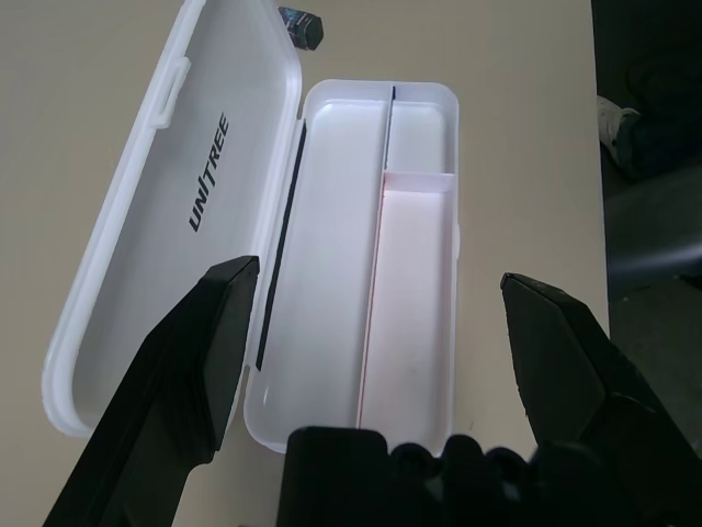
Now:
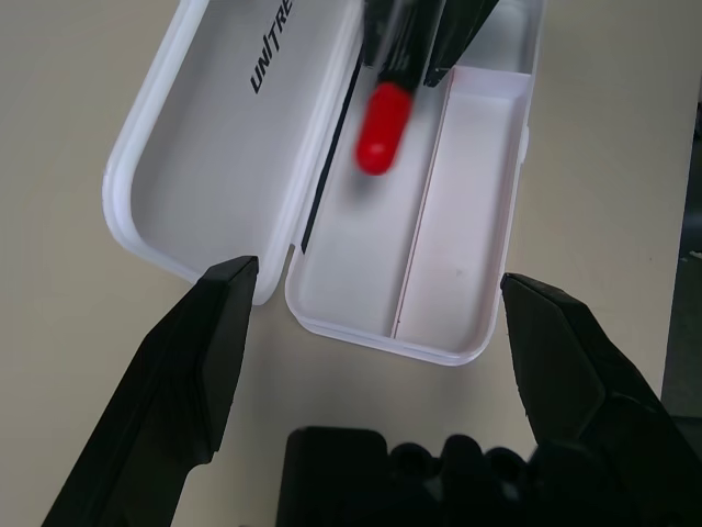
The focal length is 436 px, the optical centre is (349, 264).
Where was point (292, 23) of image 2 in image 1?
[225, 158]
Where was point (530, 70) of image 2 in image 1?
[453, 169]
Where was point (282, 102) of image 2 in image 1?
[223, 230]
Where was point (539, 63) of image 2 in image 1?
[459, 161]
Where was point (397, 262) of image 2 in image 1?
[352, 367]
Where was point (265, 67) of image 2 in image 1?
[203, 205]
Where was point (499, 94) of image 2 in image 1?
[429, 189]
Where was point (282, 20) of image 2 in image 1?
[215, 157]
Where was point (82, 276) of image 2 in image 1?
[32, 418]
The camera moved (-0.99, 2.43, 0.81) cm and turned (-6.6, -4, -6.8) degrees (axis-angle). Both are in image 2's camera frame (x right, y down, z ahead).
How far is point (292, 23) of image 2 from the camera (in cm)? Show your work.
Same point in image 1: (225, 158)
Lens distortion: small
Corrected for the turn = (225, 158) rotated by (6.6, 4, 6.8) degrees = (270, 93)
Parallax in y = 93 − 23 = 70 px
Pixels from centre = 93 − 264 = -171 px
Depth = (focal length × move down − pixels from centre × move ahead) / parallax = (436 × 2.43 − (-171) × 0.81) / 70 = (1059.48 − (-138.51)) / 70 = 1197.99 / 70 = 17.1 cm
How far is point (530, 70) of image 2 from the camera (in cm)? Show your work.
Same point in image 1: (453, 169)
Lens distortion: small
Corrected for the turn = (453, 169) rotated by (6.6, 4, 6.8) degrees = (504, 128)
Parallax in y = 128 − 70 = 58 px
Pixels from centre = 128 − 264 = -136 px
Depth = (focal length × move down − pixels from centre × move ahead) / parallax = (436 × 2.43 − (-136) × 0.81) / 58 = (1059.48 − (-110.16)) / 58 = 1169.64 / 58 = 20.2 cm
